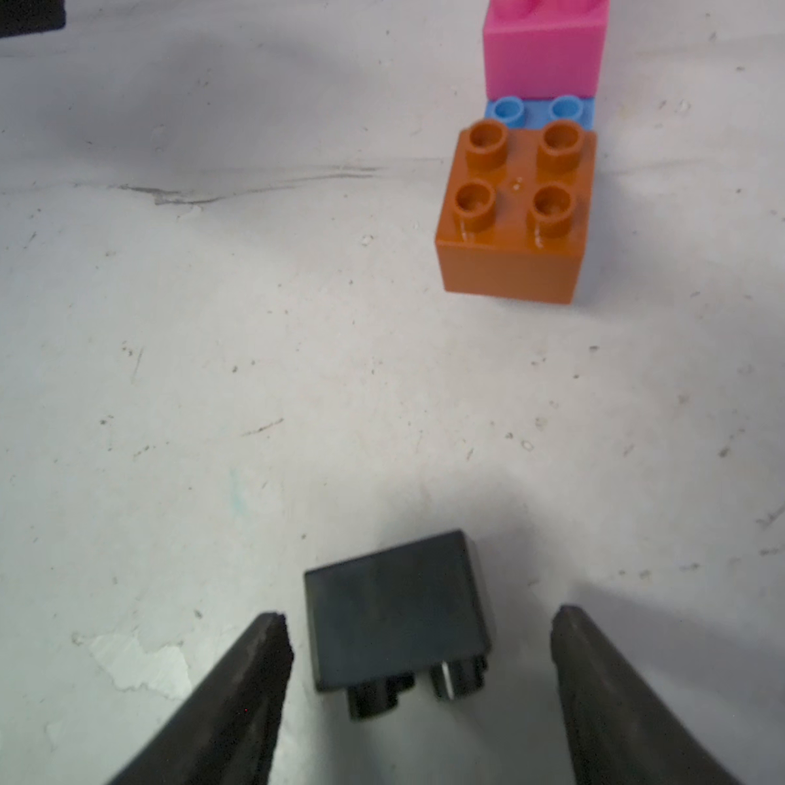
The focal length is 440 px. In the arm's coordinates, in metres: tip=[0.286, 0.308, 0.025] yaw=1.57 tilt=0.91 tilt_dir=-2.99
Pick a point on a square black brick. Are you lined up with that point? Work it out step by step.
Square black brick: at (397, 611)
Spot straight below the gripper: (417, 635)
Error right in the picture: about 0.000 m
Error up in the picture: about 0.005 m
Picture right, in the arm's axes = (cos(yaw), sin(yaw)) = (cos(1.57), sin(1.57)) = (0.001, 1.000)
Picture up, in the arm's axes = (-sin(yaw), cos(yaw)) = (-1.000, 0.001)
Move = error right * picture right + error up * picture up = 0.000 * (0.001, 1.000) + 0.005 * (-1.000, 0.001) = (-0.005, 0.000) m
Goal = tip + move = (0.286, 0.308) + (-0.005, 0.000) = (0.281, 0.308) m
Length of the move = sqrt((-0.005)^2 + 0.000^2) = 0.005 m
Lined up (within 0.02 m)? 0.005 < 0.02, so yes
